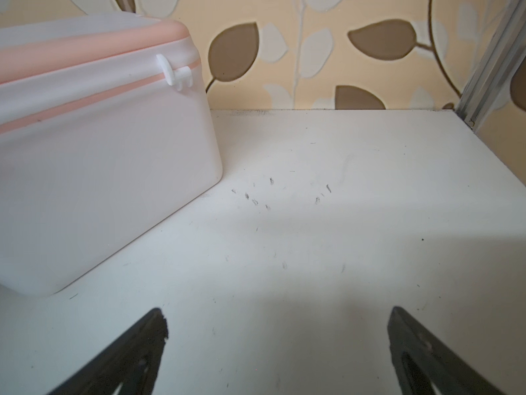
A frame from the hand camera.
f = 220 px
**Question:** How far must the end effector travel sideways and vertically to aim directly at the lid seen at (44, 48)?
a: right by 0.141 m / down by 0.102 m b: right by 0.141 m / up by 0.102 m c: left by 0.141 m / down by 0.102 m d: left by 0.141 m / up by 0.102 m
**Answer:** d: left by 0.141 m / up by 0.102 m

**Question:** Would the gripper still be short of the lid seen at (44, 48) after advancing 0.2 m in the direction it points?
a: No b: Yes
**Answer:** a: No

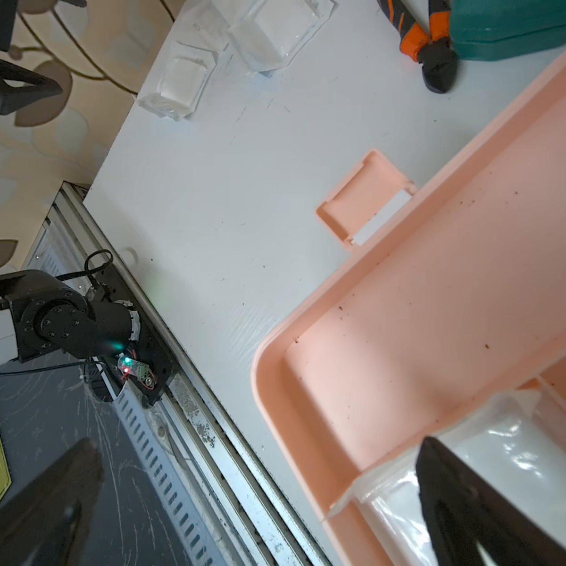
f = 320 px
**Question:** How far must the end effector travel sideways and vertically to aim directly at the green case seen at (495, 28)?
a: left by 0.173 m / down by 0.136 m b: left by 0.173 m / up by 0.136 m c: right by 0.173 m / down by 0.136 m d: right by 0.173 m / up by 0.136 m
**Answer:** d: right by 0.173 m / up by 0.136 m

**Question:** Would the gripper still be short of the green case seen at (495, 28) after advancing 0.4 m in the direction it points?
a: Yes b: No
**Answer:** b: No

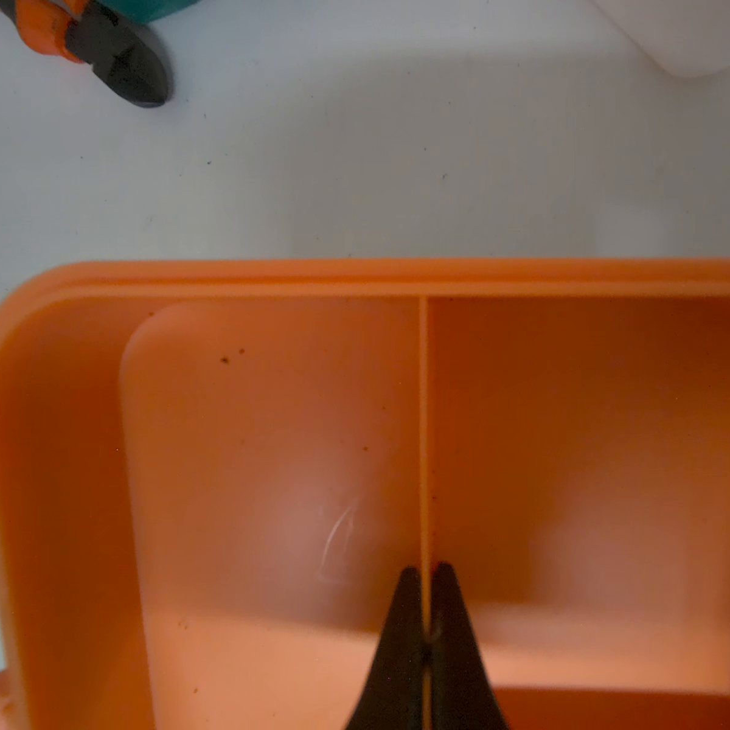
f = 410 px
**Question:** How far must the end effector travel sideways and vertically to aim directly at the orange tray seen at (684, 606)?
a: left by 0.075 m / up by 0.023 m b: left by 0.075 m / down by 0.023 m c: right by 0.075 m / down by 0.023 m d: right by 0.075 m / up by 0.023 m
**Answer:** c: right by 0.075 m / down by 0.023 m

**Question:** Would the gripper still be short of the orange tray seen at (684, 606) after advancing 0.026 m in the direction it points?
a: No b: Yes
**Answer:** a: No

